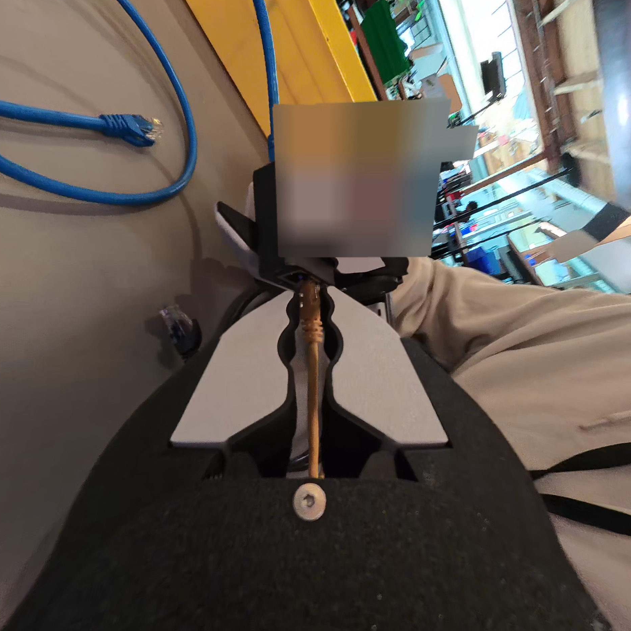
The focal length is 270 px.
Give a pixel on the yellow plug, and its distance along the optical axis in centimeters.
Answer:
(310, 314), 13.7 centimeters

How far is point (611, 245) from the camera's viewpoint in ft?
14.435

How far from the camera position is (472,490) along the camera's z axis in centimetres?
5.5

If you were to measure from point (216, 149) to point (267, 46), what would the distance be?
0.400 feet

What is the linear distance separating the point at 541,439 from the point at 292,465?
0.809ft

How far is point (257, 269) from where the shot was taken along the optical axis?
0.453ft

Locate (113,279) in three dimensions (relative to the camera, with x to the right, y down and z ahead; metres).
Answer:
(-0.105, -0.019, 0.140)

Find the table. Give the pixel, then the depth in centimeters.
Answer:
(77,305), 12.4 centimeters

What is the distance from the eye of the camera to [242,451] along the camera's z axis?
6.4cm

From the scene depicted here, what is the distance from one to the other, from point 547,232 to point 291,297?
3019mm

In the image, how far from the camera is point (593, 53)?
4.143m

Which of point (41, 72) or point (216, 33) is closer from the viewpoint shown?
point (41, 72)

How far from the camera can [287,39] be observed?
24.5cm

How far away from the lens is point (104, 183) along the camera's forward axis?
0.490 feet

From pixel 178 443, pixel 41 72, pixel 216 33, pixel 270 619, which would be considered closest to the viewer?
pixel 270 619

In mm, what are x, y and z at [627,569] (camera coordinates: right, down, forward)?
(220, 179, 196)

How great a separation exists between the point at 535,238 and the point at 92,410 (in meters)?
4.213

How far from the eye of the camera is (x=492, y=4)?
16.015ft

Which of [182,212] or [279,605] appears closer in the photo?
[279,605]
